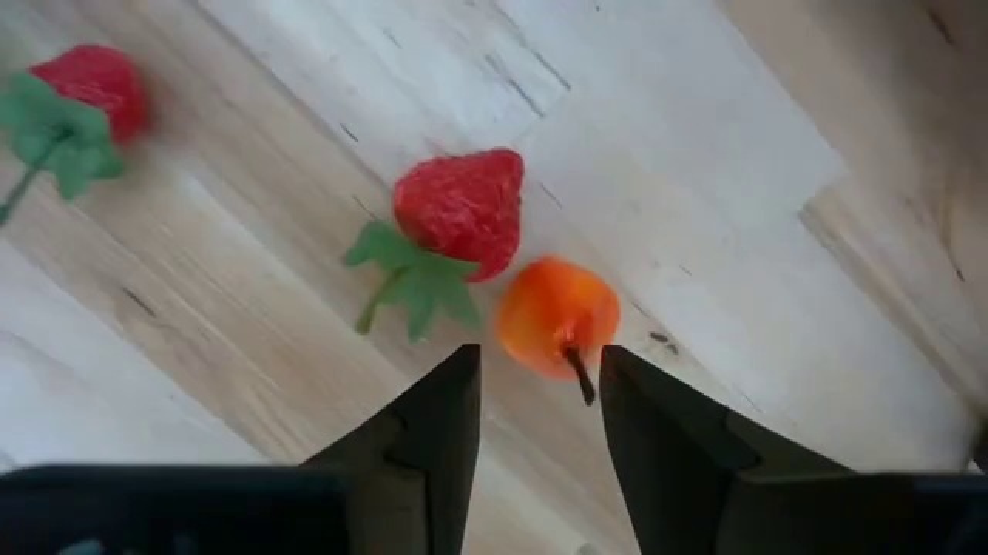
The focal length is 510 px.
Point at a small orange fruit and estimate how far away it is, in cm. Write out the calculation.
Pixel: (558, 313)
Opposite edges: (533, 371), (594, 273)
Size in the image = √((594 − 533)² + (371 − 273)²) = 115 px
Real size ≈ 3.0 cm
Distance = focal length × real size ÷ size in the image = 510 × 3.0 ÷ 115 = 13.3 cm
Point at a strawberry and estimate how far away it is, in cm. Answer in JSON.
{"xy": [460, 207], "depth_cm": 11.4}
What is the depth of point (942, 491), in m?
0.036
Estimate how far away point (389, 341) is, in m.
0.139
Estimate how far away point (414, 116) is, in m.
0.132
